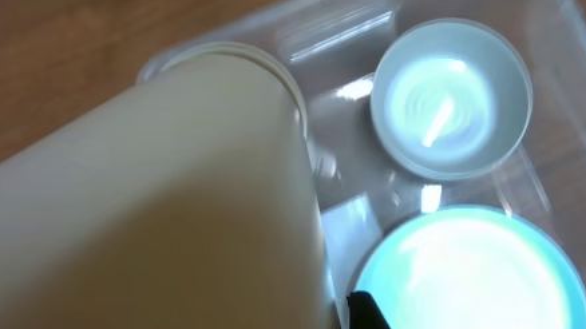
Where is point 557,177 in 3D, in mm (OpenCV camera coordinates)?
(235, 12, 361)

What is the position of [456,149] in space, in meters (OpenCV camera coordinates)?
(0.138, -0.013, 0.353)

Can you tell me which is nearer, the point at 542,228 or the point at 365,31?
the point at 365,31

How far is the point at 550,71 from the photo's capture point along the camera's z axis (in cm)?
28.7

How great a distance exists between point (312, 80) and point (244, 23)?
10.9 cm

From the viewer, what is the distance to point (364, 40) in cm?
32.7

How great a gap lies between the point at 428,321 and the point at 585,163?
0.20 metres

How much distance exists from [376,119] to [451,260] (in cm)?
13.3

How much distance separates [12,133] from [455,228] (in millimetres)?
423

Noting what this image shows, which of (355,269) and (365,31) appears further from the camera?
(355,269)

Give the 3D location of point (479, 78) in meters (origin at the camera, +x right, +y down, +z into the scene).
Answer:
(0.157, -0.073, 0.349)

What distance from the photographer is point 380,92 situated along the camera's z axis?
351mm

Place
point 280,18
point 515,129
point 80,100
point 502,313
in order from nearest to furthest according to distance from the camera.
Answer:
1. point 280,18
2. point 515,129
3. point 502,313
4. point 80,100

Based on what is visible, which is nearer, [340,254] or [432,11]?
[432,11]

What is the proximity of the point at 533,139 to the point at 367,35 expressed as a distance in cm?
18.3

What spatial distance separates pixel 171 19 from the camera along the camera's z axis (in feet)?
1.42

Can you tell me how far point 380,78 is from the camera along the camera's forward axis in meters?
0.34

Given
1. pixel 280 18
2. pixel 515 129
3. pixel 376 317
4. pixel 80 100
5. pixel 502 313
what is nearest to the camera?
pixel 376 317

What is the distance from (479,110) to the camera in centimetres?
35.2

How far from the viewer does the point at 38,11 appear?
1.488 ft

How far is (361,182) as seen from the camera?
38.7 centimetres

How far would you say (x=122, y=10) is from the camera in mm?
442

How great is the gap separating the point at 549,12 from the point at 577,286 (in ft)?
0.69
